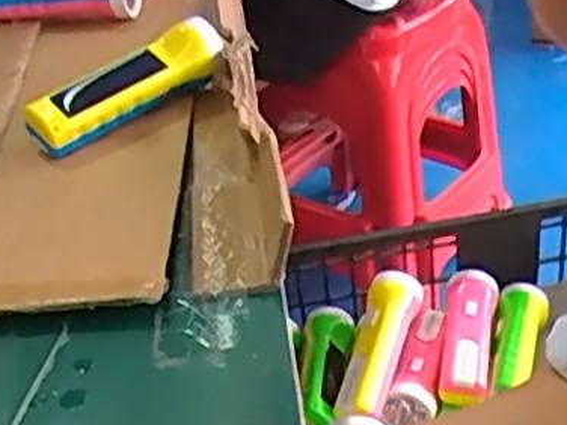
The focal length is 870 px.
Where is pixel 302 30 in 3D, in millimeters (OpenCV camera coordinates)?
(27, -263, 1276)

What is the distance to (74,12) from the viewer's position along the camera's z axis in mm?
844

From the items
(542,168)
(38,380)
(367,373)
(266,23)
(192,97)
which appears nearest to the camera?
(38,380)

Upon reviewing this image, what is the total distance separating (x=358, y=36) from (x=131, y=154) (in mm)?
756

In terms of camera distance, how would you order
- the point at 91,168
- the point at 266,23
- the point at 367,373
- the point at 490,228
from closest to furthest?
the point at 91,168 → the point at 367,373 → the point at 490,228 → the point at 266,23

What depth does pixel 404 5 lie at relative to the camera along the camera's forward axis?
4.573 ft

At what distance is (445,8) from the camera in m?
1.441

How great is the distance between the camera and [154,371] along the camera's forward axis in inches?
18.08

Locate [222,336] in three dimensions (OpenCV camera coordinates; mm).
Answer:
(-34, 69, 479)

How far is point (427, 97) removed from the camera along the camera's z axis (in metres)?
1.429

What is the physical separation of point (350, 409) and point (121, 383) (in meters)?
0.368

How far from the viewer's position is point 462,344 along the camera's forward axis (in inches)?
32.80

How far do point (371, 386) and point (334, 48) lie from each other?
0.643m

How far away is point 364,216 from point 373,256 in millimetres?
535

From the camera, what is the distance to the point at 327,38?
1.299 m

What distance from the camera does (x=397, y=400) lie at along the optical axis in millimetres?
815

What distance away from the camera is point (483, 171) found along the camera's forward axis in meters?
1.570

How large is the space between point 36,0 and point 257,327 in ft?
1.657

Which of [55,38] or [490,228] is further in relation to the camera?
[490,228]

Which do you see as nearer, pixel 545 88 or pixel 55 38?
pixel 55 38

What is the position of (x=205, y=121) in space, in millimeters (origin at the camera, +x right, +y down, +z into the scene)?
(-59, -70, 668)

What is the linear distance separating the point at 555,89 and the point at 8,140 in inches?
75.01
